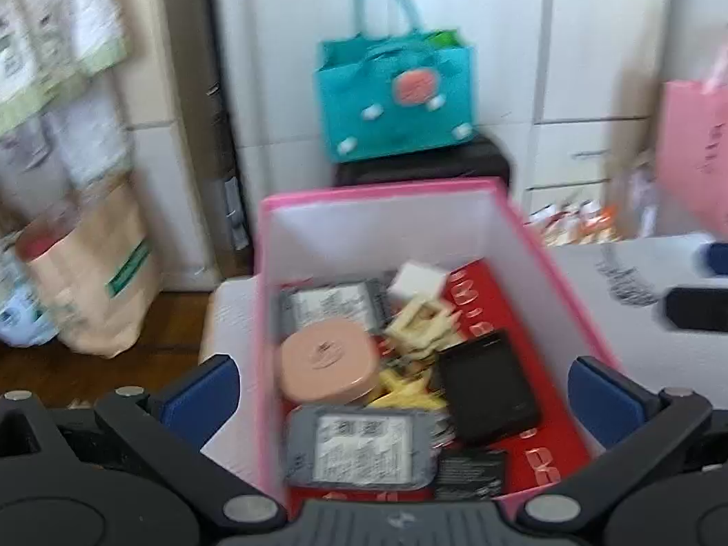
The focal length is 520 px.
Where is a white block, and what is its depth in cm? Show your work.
Position in the image: (417, 281)
Edges: (394, 277), (442, 293)
Size in pixels = sqrt((442 - 394)**2 + (293 - 277)**2) = 51 px
Real size ~ 4.6 cm
Depth = focal length * real size / size in pixels = 520 * 4.6 / 51 = 46.9 cm
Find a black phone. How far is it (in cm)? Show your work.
Position in the image: (486, 385)
Edges: (446, 404), (525, 374)
Size in pixels = sqrt((525 - 446)**2 + (404 - 374)**2) = 85 px
Real size ~ 6.3 cm
Depth = focal length * real size / size in pixels = 520 * 6.3 / 85 = 38.5 cm
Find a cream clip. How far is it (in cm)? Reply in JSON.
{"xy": [422, 328], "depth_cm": 41.9}
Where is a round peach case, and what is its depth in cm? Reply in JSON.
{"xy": [327, 363], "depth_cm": 37.5}
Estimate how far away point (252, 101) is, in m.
1.096
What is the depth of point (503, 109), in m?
1.220
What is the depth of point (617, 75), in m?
1.214
